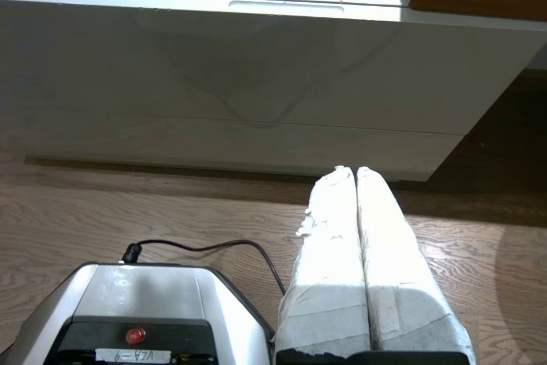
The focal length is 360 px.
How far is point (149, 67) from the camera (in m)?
0.48
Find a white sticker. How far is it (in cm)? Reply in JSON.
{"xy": [106, 354], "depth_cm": 60.4}
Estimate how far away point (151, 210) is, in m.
0.92
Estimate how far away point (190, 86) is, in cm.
51.9
